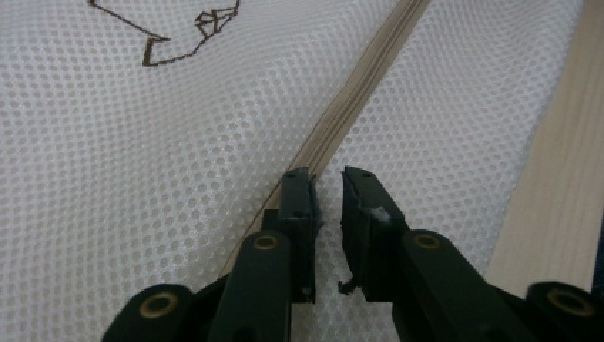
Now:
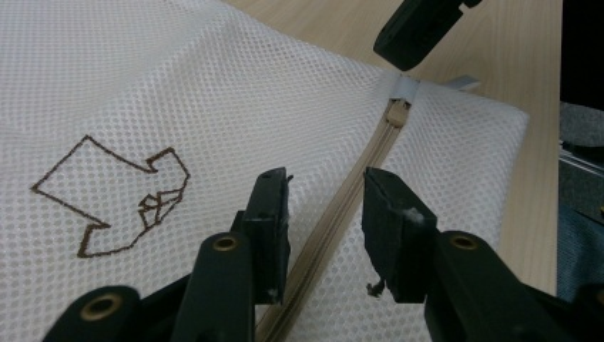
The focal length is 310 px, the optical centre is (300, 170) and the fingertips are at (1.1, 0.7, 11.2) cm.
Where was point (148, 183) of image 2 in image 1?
[201, 3]
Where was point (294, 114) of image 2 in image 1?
out of view
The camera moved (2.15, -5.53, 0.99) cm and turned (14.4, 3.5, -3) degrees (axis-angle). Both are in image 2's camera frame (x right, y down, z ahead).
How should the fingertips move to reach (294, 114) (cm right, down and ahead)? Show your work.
In image 1: out of view, so can't triangulate
Depth by eye ~ 18.2 cm
Right of the camera = (x - centre x) * depth / focal length = (294 - 300) * 18.2 / 310 = -0.4 cm
Down from the camera = (y - centre y) * depth / focal length = (114 - 170) * 18.2 / 310 = -3.3 cm
Offset = (right, down, depth) - fingertips = (-0.4, -3.3, 18.2) - (1.1, 0.7, 11.2) = (-1.5, -4.0, 7.0) cm
Would closing now pinch that exact spot? no
